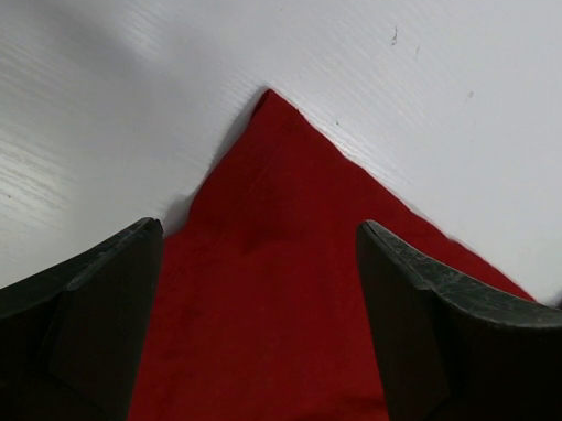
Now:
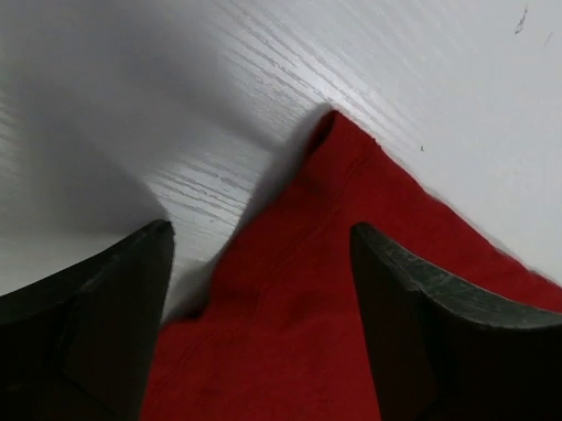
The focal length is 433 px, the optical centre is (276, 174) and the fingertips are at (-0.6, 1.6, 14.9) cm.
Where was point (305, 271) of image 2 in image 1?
[257, 208]
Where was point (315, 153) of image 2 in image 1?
[257, 116]
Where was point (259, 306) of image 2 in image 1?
[225, 235]
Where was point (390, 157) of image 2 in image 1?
[313, 126]
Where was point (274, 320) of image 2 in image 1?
[237, 246]
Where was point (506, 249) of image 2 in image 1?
[421, 213]
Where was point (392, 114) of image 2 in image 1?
[310, 95]
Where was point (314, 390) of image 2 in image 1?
[275, 323]
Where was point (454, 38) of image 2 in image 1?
[347, 46]
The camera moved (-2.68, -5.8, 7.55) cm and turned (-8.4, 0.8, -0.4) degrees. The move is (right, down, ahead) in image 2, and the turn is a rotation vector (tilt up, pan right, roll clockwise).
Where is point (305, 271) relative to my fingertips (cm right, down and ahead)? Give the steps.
In image 1: (257, 208)
Lens distortion: small
Corrected for the turn = (257, 208) rotated by (8.4, -0.8, 0.4) degrees = (251, 144)
Disparity in y = 144 - 271 = -127 px
Pixels from centre = 144 - 174 = -30 px
Depth = (focal length × move down - pixels from centre × move ahead) / disparity = (433 × (-5.8) - (-30) × 7.55) / (-127) = (-2511.4 - (-226.5)) / (-127) = -2284.9 / (-127) = 18.0 cm
Right of the camera = (x - centre x) × depth / focal length = (305 - 276) × 18.0 / 433 = 1.2 cm
Down from the camera = (y - centre y) × depth / focal length = (271 - 174) × 18.0 / 433 = 4.0 cm
From the fingertips = (right, down, depth) - fingertips = (1.2, 4.0, 18.0) - (-0.6, 1.6, 14.9) = (1.8, 2.4, 3.1) cm
Between the fingers? no
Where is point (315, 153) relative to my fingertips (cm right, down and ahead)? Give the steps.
In image 1: (257, 116)
Lens distortion: small
Corrected for the turn = (257, 116) rotated by (8.4, -0.8, 0.4) degrees = (251, 49)
Disparity in y = 49 - 153 = -104 px
Pixels from centre = 49 - 174 = -125 px
Depth = (focal length × move down - pixels from centre × move ahead) / disparity = (433 × (-5.8) - (-125) × 7.55) / (-104) = (-2511.4 - (-943.75)) / (-104) = -1567.65 / (-104) = 15.1 cm
Right of the camera = (x - centre x) × depth / focal length = (315 - 276) × 15.1 / 433 = 1.4 cm
Down from the camera = (y - centre y) × depth / focal length = (153 - 174) × 15.1 / 433 = -0.7 cm
From the fingertips = (right, down, depth) - fingertips = (1.4, -0.7, 15.1) - (-0.6, 1.6, 14.9) = (2.0, -2.3, 0.2) cm
Between the fingers? no
